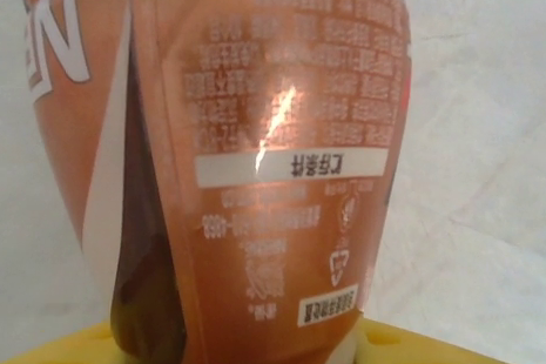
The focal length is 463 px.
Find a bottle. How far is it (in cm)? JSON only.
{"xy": [251, 140], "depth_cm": 5.6}
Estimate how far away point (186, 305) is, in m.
0.06
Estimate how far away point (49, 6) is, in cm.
6.1
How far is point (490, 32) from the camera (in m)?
0.14
